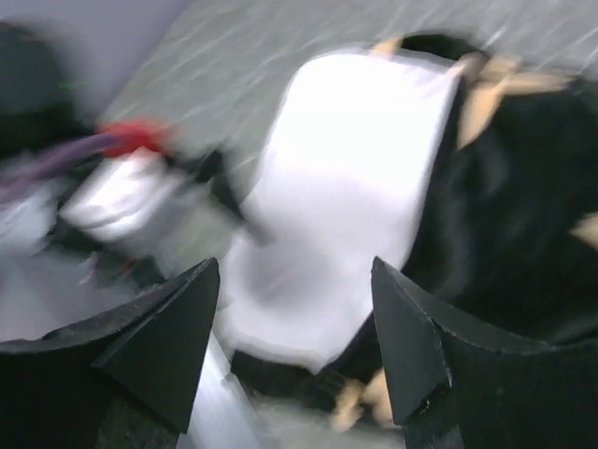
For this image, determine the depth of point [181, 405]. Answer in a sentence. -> The distance between the lens and point [181, 405] is 106 millimetres.
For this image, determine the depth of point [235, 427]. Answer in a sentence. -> The distance between the lens and point [235, 427] is 483 millimetres.
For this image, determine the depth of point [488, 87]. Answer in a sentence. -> The distance between the lens and point [488, 87] is 346 millimetres.
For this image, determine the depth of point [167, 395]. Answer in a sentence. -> The distance between the lens and point [167, 395] is 96 millimetres.
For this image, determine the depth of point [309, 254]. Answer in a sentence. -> The distance between the lens and point [309, 254] is 382 millimetres.
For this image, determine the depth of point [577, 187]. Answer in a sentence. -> The distance between the lens and point [577, 187] is 292 millimetres.
